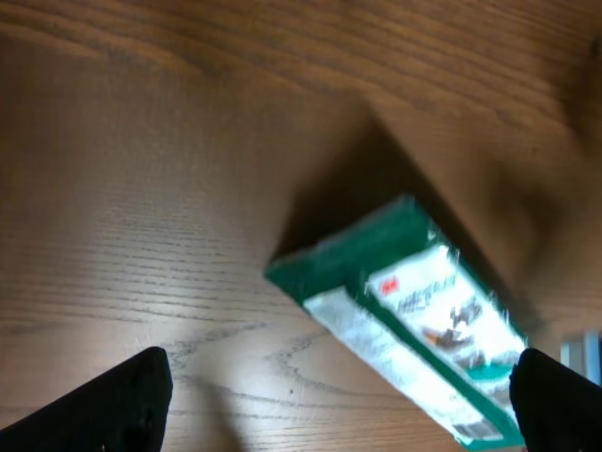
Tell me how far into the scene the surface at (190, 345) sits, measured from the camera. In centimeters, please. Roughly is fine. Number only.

32

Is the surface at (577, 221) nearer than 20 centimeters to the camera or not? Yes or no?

no

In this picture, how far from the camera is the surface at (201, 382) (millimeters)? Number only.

330

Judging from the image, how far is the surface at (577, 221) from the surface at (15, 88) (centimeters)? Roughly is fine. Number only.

47

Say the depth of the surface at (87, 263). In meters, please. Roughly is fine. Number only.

0.30

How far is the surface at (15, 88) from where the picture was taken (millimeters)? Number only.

267

